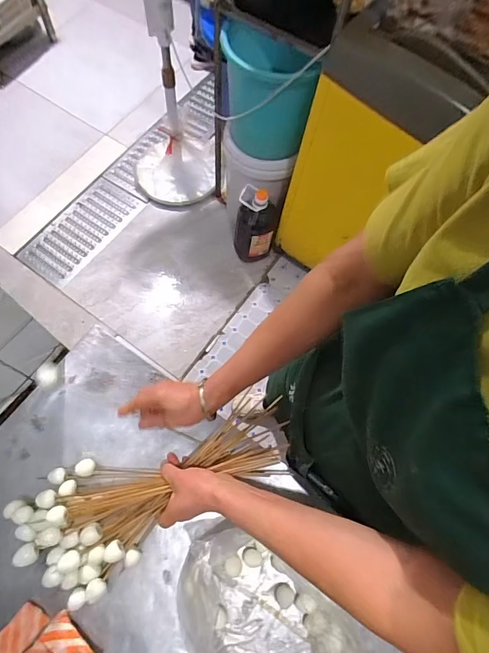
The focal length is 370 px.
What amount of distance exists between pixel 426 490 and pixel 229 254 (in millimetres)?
1264

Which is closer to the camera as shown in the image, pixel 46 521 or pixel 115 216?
pixel 46 521

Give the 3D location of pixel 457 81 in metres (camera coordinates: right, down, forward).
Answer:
(0.462, -0.534, 0.900)

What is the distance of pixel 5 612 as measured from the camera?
43.5cm

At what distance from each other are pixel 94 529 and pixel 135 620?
129mm

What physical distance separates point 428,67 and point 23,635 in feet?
4.031

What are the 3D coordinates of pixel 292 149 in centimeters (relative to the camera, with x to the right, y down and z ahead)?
(13.3, -51.5, 113.8)

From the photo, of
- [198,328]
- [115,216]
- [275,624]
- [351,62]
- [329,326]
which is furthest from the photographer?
[115,216]

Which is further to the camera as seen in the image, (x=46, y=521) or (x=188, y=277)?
(x=188, y=277)

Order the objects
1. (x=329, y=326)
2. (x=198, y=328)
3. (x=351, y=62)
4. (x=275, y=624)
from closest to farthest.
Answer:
(x=329, y=326) → (x=275, y=624) → (x=351, y=62) → (x=198, y=328)

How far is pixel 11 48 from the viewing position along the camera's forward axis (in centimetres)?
205.6

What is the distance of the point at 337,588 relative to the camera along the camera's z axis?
0.326 meters

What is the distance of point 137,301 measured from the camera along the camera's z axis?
136.4 centimetres

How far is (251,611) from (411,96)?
1.044 m

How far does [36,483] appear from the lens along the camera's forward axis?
1.585 ft

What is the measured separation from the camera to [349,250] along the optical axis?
38.6cm

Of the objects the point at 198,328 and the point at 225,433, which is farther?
the point at 198,328

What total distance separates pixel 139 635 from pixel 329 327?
1.512 feet

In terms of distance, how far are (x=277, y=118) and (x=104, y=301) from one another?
0.821 metres

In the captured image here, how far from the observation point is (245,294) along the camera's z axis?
1382 mm

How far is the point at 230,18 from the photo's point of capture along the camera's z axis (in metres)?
0.882

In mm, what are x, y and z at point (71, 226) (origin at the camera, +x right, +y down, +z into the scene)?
(-710, -401, 1459)

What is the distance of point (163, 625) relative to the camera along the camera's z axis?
1.485ft
